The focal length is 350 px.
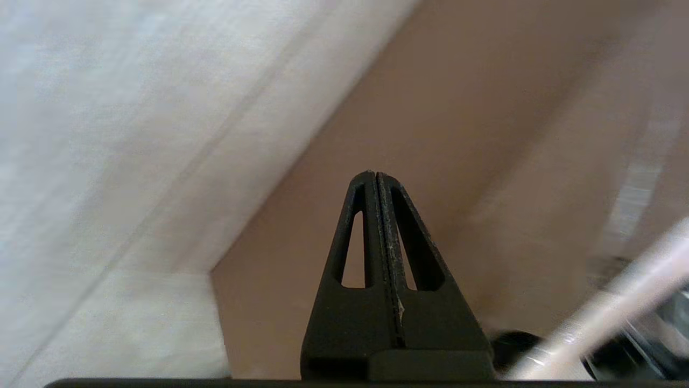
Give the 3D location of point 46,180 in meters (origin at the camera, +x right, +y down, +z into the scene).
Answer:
(-0.125, -0.008, 0.144)

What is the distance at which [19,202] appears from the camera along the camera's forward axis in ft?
0.48

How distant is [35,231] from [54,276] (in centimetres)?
3.7

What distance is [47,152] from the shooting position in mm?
136

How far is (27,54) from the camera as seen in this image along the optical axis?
0.383 feet

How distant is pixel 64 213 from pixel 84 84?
0.223 ft

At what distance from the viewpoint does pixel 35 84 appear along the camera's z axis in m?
0.12

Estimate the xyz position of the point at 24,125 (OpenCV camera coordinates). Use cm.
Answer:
(-11.7, -2.7, 12.6)

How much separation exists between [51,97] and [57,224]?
67mm

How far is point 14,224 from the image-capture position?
152 millimetres

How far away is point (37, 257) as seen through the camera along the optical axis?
16.9 cm

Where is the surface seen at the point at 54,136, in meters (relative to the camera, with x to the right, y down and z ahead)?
(-0.112, -0.024, 0.133)

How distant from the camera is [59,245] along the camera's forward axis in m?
0.17

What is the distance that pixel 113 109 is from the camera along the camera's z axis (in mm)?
136

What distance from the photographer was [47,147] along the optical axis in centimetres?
13.5
